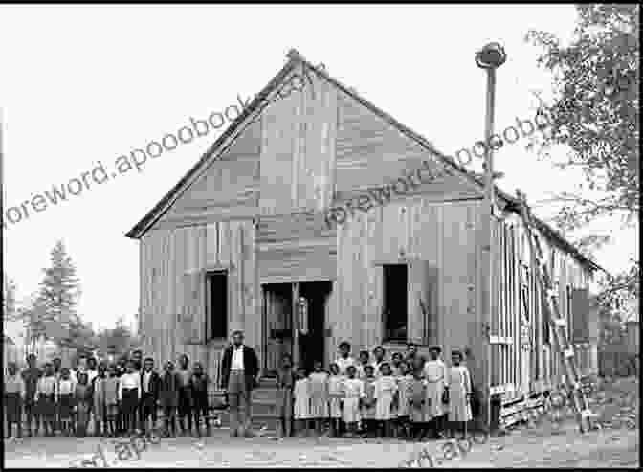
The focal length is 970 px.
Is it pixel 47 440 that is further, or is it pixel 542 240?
pixel 542 240

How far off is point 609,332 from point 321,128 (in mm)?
21894

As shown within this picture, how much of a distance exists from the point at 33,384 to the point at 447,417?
26.1 ft

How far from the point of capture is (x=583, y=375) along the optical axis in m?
28.9

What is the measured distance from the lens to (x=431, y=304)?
16625 millimetres

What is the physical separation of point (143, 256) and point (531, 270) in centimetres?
797

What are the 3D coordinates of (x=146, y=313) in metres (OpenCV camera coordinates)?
(-3.56, 1.58, 19.69)

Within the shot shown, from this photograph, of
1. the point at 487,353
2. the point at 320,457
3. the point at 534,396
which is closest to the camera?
the point at 320,457

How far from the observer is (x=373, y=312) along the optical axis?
1709 centimetres

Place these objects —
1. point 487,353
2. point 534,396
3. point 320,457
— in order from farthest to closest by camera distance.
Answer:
point 534,396 → point 487,353 → point 320,457

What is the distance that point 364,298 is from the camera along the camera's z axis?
17234mm

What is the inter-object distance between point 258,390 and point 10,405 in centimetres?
462

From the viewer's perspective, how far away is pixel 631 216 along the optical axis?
2256 centimetres

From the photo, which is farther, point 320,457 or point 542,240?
point 542,240

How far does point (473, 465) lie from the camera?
1220 cm

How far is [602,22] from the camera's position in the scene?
21.2 m

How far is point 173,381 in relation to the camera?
16.9 meters

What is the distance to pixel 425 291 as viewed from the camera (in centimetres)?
1642

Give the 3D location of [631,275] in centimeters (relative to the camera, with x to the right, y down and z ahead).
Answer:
(688, 87, 2138)

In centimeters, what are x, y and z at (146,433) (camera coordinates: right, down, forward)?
(-308, 347, 1700)

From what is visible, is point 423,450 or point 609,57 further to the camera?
point 609,57

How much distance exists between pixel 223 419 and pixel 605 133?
34.2ft

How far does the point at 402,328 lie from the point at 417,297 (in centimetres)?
159
